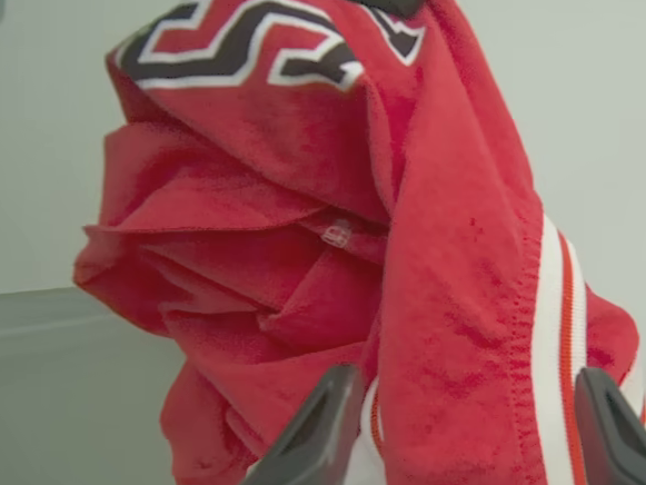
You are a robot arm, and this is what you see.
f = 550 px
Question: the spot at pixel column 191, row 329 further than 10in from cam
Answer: No.

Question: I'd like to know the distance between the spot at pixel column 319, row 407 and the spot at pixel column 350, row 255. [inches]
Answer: 2.5in.

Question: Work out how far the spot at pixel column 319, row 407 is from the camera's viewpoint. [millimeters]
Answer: 97mm.

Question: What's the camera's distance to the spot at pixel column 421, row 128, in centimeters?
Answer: 12.9cm.

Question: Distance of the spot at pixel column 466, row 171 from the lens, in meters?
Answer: 0.123m.

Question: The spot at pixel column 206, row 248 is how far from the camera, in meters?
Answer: 0.158m.

